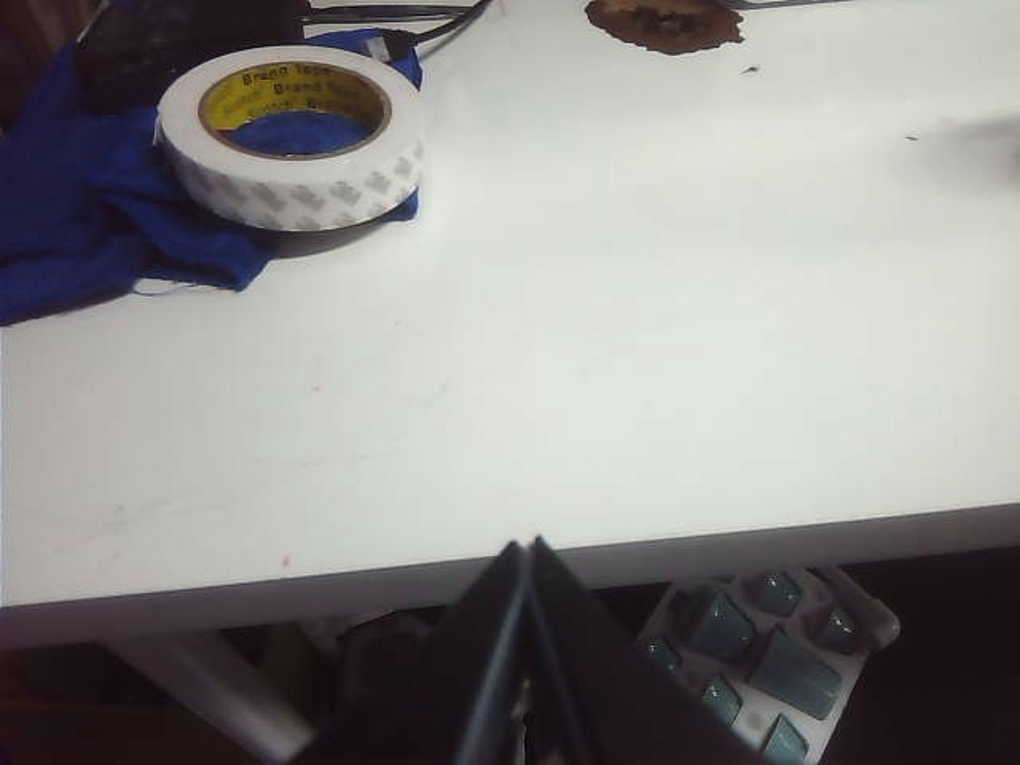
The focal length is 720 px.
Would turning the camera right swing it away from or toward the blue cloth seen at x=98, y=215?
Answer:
away from
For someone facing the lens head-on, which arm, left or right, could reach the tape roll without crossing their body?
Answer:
right
